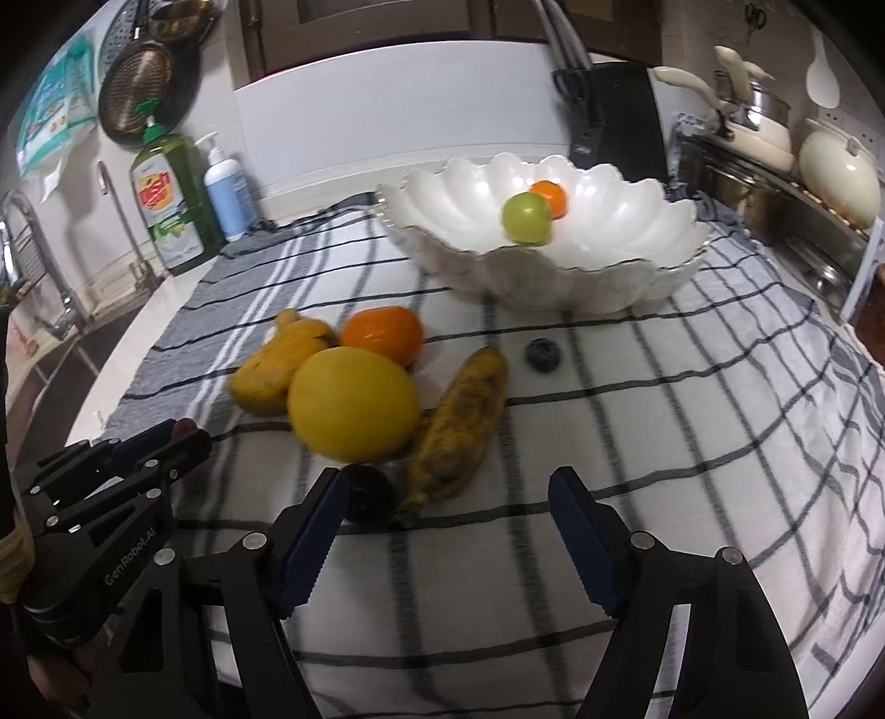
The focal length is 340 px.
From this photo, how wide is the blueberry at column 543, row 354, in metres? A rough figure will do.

Approx. 0.02 metres

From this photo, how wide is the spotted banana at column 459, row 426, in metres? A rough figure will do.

Approx. 0.03 metres

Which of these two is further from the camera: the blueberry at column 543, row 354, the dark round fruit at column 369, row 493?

The blueberry

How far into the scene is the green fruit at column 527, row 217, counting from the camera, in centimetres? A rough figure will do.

Approx. 27 centimetres

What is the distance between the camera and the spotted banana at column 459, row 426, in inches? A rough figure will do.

Approx. 6 inches

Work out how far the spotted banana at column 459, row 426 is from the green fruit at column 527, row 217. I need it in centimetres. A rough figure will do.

Approx. 21 centimetres

